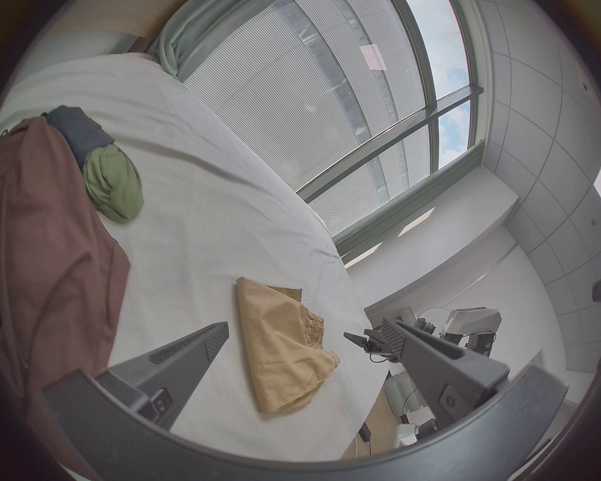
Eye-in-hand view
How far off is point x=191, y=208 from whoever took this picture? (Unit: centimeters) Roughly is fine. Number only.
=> 30
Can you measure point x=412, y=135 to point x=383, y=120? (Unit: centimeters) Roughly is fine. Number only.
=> 37
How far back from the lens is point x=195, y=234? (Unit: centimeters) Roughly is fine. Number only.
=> 29
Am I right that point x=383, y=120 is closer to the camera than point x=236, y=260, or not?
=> no
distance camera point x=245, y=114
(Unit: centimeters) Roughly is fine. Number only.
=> 91
